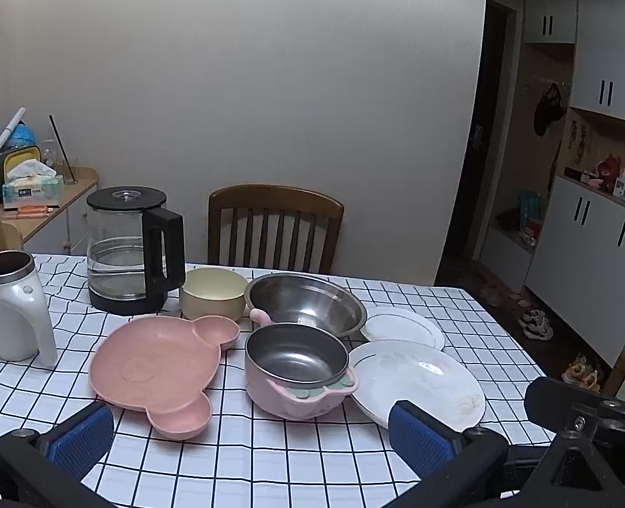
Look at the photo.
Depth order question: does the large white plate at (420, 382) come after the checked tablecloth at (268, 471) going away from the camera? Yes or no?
Yes
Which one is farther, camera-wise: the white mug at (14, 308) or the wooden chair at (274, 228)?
The wooden chair, it's more distant.
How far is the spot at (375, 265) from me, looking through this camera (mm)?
Approximately 1610 mm.
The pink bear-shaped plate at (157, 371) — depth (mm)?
Depth: 508 mm.
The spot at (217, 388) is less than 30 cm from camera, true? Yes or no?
No
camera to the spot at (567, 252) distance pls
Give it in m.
The spot at (567, 252) sits about 2.346 m away.
